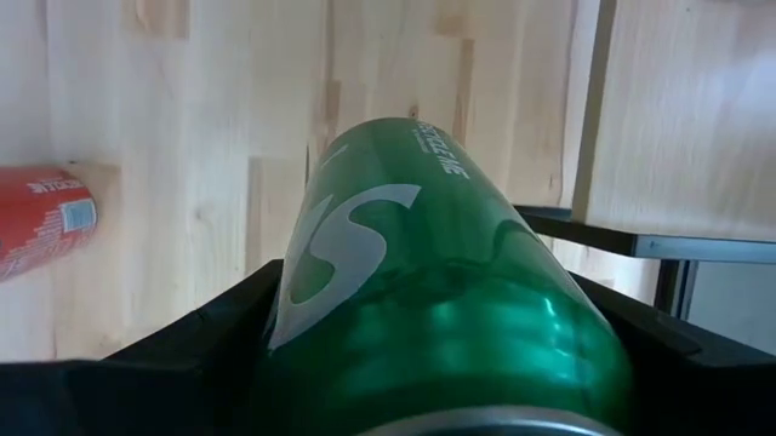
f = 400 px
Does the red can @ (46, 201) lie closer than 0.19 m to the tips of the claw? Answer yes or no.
No.
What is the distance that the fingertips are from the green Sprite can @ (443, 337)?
Estimated at 53 mm.
